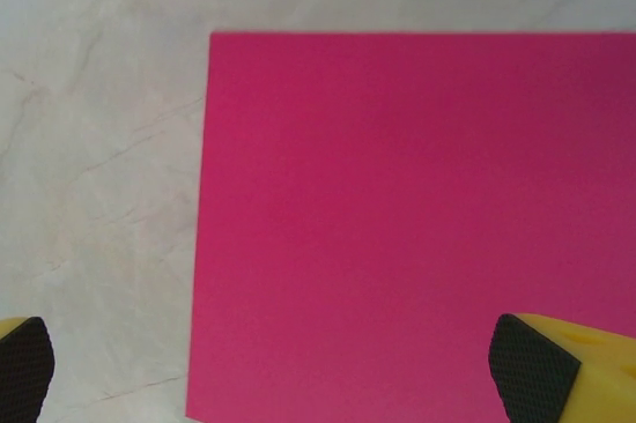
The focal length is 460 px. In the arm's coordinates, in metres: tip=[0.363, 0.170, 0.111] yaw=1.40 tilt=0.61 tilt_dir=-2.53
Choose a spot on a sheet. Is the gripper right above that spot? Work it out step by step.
Sheet: at (419, 224)
Where the gripper would land: (378, 245)
Gap right in the picture ~ 0.016 m
Gap up in the picture ~ 0.009 m
Picture right, in the arm's axes = (cos(yaw), sin(yaw)) = (cos(1.40), sin(1.40)) = (0.170, 0.985)
Picture up, in the arm's axes = (-sin(yaw), cos(yaw)) = (-0.985, 0.170)
Move = gap right * picture right + gap up * picture up = 0.016 * (0.170, 0.985) + 0.009 * (-0.985, 0.170) = (-0.006, 0.017) m
Goal = tip + move = (0.363, 0.170) + (-0.006, 0.017) = (0.357, 0.187) m
Distance to move = sqrt((-0.006)**2 + 0.017**2) = 0.018 m
Lined up (within 0.02 m)? 0.018 < 0.02, so yes
